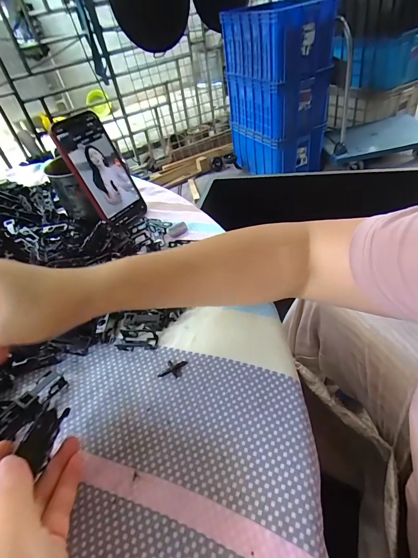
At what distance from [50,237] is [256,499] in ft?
1.369

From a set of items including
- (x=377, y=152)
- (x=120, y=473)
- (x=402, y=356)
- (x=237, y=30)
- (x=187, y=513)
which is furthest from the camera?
(x=377, y=152)

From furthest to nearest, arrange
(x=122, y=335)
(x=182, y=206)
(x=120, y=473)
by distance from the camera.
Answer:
(x=182, y=206) > (x=122, y=335) > (x=120, y=473)

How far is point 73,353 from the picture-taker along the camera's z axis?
0.311m

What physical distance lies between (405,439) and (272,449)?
0.895ft

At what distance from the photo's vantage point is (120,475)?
229 mm

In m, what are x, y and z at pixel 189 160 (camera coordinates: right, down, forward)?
(-0.159, -0.958, 2.532)

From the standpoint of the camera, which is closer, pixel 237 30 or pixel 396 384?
pixel 396 384

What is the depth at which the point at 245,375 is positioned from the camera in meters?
0.274

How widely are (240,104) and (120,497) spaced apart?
237.4cm

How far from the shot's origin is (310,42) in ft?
5.551

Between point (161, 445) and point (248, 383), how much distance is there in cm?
8.4

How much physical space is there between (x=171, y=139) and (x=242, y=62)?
0.870 meters

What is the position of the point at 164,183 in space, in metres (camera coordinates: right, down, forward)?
(-0.371, -0.793, 2.595)

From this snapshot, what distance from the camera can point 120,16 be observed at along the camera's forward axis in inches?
79.59

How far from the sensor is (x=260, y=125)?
2.072 meters

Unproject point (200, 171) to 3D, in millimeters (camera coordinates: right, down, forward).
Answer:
(-72, -900, 2614)

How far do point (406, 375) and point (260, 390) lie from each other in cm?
22.3

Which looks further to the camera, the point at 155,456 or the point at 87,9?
the point at 87,9

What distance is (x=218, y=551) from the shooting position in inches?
7.54

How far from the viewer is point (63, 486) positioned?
0.684 feet

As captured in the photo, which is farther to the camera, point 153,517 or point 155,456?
point 155,456

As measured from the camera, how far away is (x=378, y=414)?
41.9 cm
